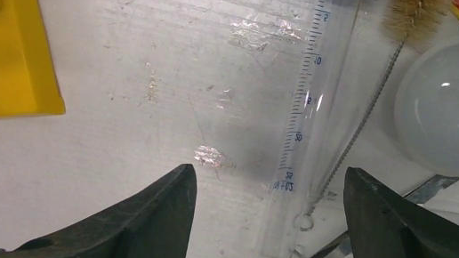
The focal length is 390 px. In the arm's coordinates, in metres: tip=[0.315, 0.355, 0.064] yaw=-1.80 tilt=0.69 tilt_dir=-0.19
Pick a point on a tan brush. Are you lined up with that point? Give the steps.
Tan brush: pixel (427, 1)
Spot straight below the gripper: (273, 141)
Gap right in the image ≈ 0.073 m
Gap up in the image ≈ 0.069 m
Image right, in the arm's axes = (cos(yaw), sin(yaw)) = (cos(-1.80), sin(-1.80)) = (-0.227, -0.974)
Image up, in the arm's axes = (-sin(yaw), cos(yaw)) = (0.974, -0.227)
Move = gap right × image right + gap up × image up = 0.073 × (-0.227, -0.974) + 0.069 × (0.974, -0.227) = (0.051, -0.087) m
Goal = tip + move = (0.315, 0.355) + (0.051, -0.087) = (0.366, 0.268) m
Length of the move = √(0.051² + (-0.087)²) = 0.101 m
Lined up (within 0.02 m)? 0.101 ≥ 0.02, so no
